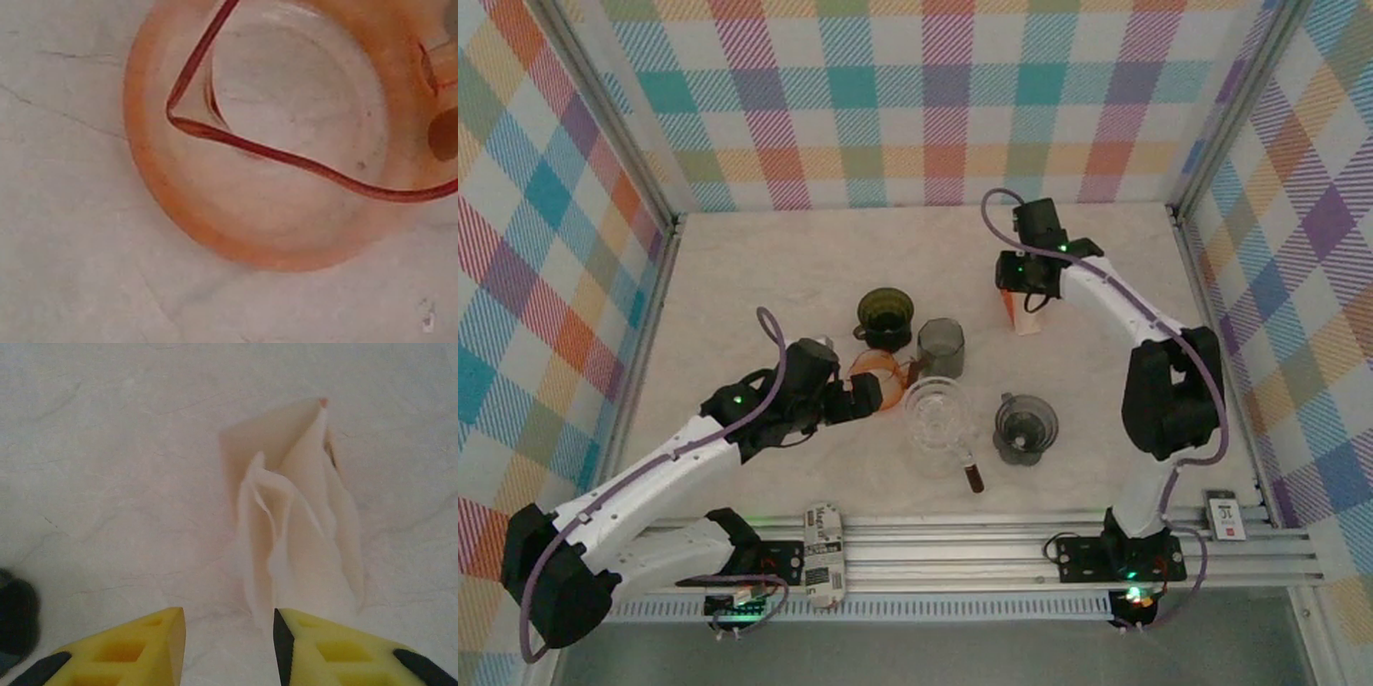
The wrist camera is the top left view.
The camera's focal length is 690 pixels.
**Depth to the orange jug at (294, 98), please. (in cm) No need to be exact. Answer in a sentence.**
Seen from the camera, the orange jug at (294, 98) lies at a depth of 24 centimetres.

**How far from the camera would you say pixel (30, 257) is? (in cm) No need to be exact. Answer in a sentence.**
From the lens, pixel (30, 257) is about 21 centimetres away.

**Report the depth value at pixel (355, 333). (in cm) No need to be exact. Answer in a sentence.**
The camera is separated from pixel (355, 333) by 24 centimetres.

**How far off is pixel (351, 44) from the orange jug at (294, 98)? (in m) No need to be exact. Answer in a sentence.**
The estimated distance from pixel (351, 44) to the orange jug at (294, 98) is 0.03 metres.

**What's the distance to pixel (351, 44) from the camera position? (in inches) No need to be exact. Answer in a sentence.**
Pixel (351, 44) has a depth from the camera of 10 inches.

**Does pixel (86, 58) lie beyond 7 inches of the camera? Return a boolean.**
True

